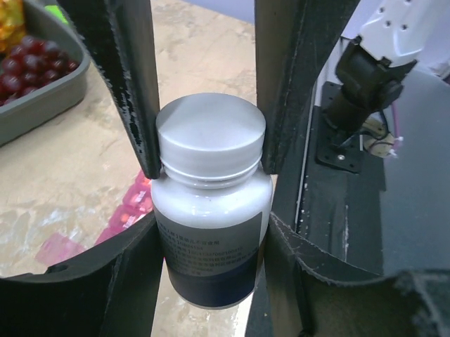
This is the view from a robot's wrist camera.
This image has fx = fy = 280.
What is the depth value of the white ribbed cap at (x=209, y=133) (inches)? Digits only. 3.5
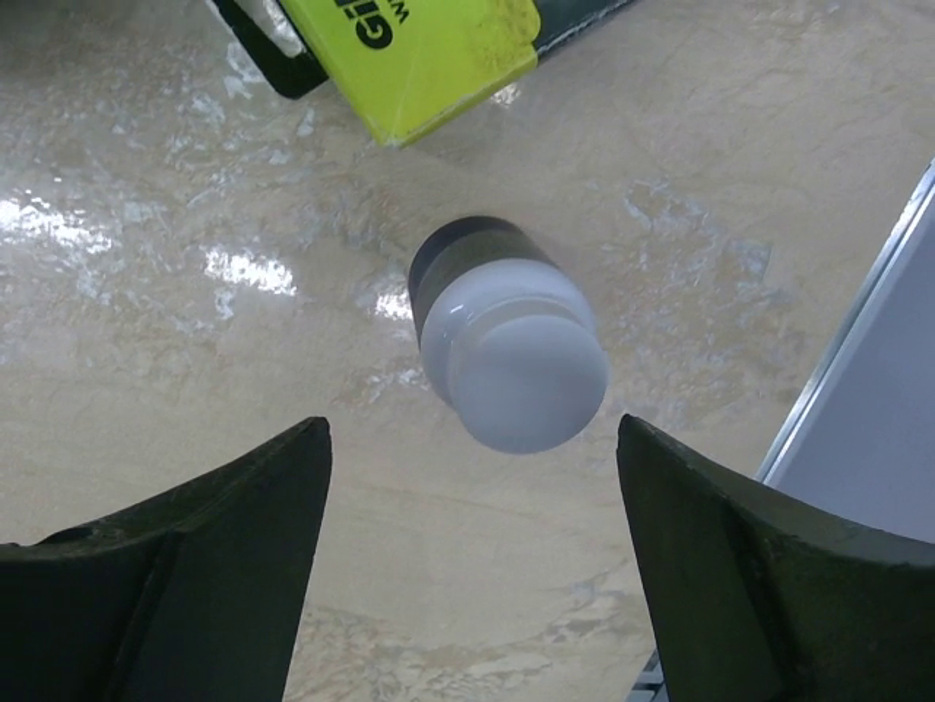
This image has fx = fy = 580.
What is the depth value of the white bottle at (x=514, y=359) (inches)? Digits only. 5.4
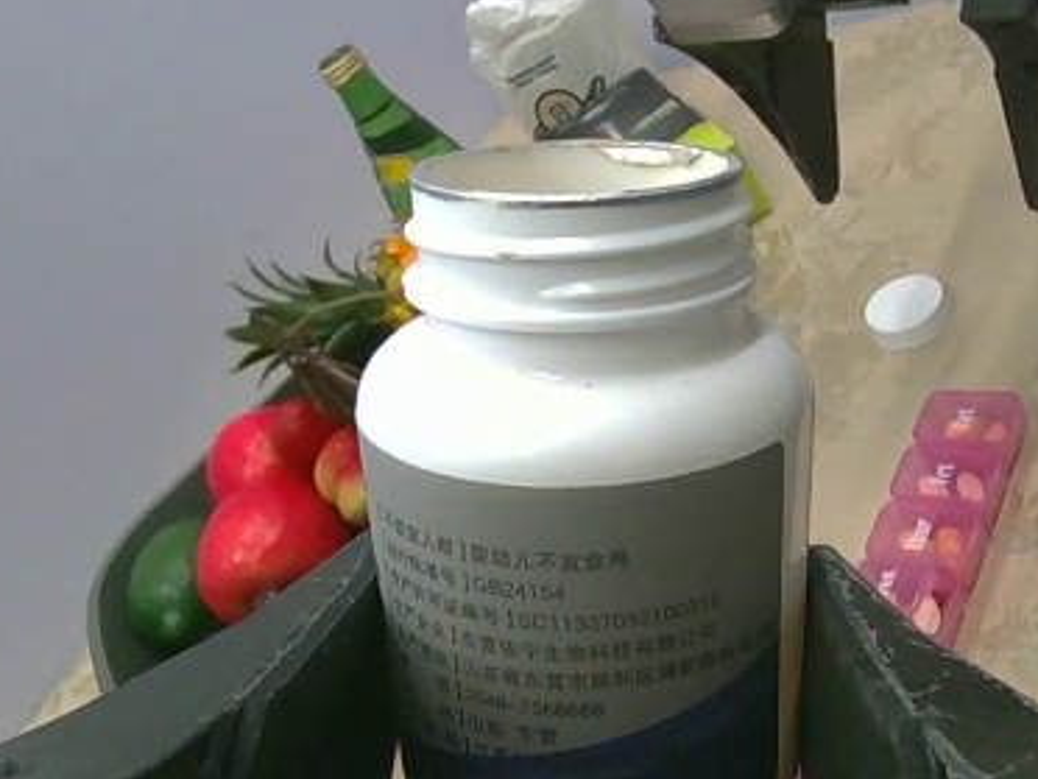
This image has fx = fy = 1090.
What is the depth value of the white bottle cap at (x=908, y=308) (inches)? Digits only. 20.2
